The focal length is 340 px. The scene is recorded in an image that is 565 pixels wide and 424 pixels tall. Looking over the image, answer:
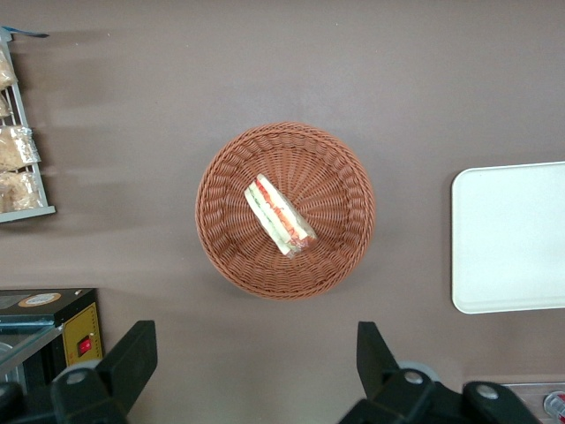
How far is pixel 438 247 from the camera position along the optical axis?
62.0 centimetres

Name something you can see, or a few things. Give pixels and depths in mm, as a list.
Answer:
- sandwich (278, 215): 521 mm
- round reddish-brown wicker basket (220, 238): 596 mm
- cream tray (512, 238): 612 mm

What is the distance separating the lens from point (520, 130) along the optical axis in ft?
1.924

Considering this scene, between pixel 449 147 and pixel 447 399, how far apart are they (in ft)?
1.887

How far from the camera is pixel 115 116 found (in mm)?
602

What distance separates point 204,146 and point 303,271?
283mm

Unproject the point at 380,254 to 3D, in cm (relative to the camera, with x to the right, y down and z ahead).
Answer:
(17.4, 7.0, 62.5)

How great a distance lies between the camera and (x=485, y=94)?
580 millimetres

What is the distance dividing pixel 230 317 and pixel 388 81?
51.0 cm

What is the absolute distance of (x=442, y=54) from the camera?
57.2cm

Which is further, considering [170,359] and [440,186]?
[170,359]

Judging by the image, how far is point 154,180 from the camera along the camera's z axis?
2.021 ft

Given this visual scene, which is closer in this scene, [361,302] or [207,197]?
[207,197]

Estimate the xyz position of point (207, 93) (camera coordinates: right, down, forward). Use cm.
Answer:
(-13.5, -21.4, 59.2)

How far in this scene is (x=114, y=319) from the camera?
0.657 meters

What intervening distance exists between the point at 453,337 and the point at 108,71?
791mm

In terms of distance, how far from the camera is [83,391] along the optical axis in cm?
9.8
